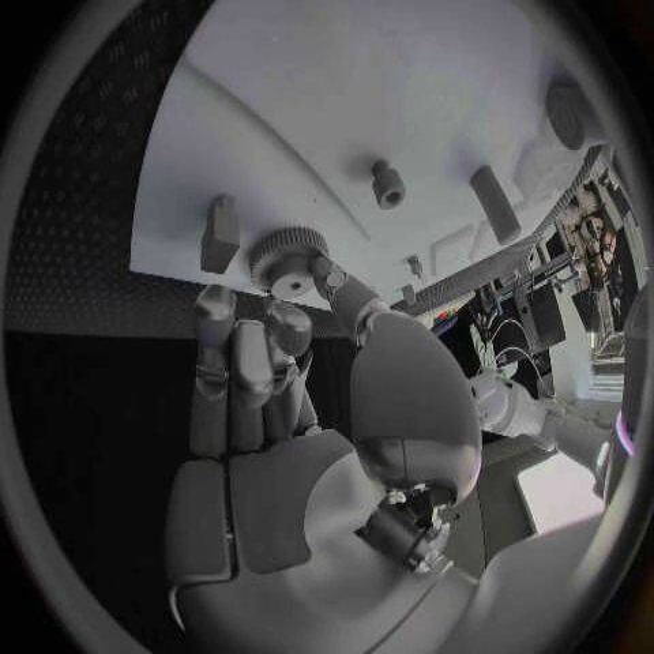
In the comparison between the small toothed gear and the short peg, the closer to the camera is the short peg.
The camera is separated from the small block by 66 millimeters.
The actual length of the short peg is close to 18 millimeters.
